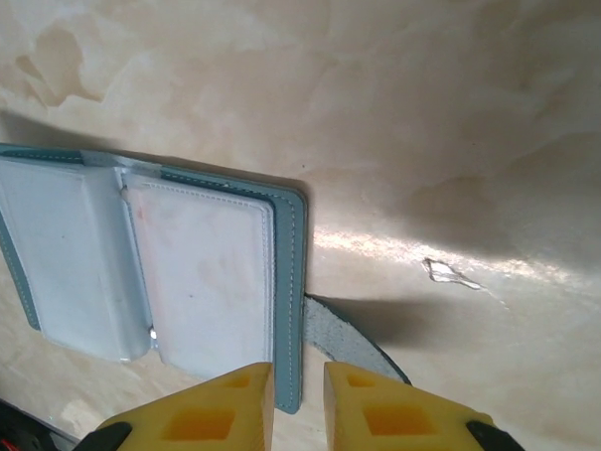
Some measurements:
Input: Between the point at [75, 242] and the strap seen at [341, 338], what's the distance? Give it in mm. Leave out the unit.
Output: 117
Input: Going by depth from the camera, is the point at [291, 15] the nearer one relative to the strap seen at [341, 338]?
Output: yep
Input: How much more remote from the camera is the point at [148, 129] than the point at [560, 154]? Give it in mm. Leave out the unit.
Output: 51
